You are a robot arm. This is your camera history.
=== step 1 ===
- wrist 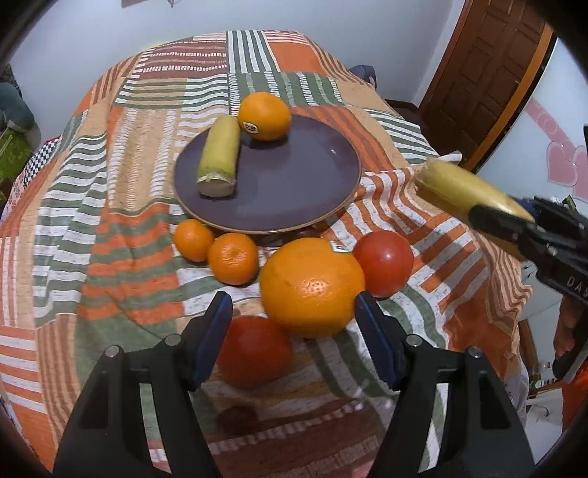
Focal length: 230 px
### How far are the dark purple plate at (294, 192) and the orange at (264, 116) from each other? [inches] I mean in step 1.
3.5

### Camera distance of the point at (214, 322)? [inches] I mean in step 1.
3.4

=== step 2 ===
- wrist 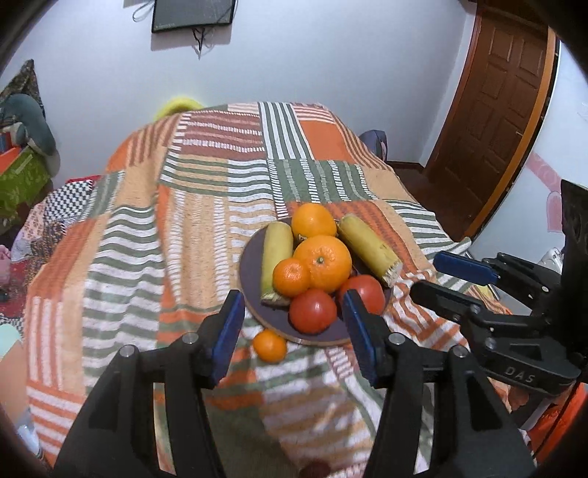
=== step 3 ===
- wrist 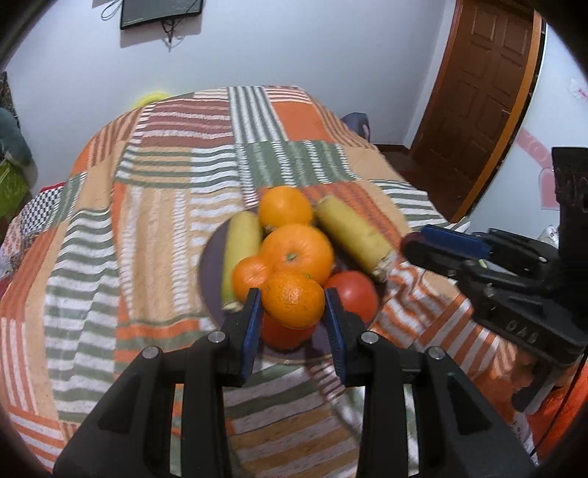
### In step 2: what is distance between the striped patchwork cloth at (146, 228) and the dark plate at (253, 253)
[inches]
7.0

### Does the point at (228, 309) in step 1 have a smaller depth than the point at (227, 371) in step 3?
no

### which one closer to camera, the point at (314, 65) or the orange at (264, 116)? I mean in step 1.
orange at (264, 116)

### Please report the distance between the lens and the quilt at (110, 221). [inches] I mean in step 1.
6.3

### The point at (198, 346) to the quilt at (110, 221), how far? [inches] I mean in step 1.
6.9

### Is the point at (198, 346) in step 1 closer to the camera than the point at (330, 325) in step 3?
yes

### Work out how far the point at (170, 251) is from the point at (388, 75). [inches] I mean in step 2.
66.7

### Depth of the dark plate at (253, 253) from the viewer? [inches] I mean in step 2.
11.0

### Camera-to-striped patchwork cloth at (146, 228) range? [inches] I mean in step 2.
11.4

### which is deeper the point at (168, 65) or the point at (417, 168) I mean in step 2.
point at (417, 168)

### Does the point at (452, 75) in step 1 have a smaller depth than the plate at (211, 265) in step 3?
no

